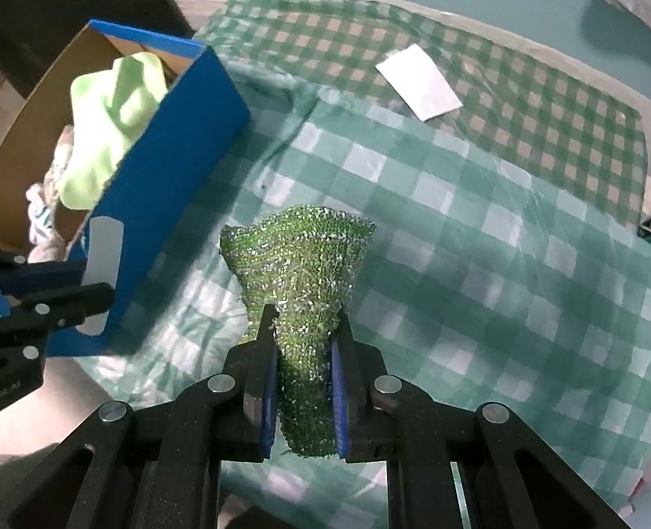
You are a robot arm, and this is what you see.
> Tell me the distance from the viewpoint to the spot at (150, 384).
0.299 meters.
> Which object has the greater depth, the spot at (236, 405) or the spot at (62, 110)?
The spot at (62, 110).
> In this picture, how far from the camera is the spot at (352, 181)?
0.311 meters.
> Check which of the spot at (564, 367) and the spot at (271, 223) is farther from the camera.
The spot at (564, 367).
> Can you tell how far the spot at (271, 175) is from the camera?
0.320 meters.
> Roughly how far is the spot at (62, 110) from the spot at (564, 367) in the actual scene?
0.607 meters.
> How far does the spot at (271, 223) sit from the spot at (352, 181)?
0.212 meters.
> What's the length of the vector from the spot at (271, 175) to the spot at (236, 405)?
0.269 meters.
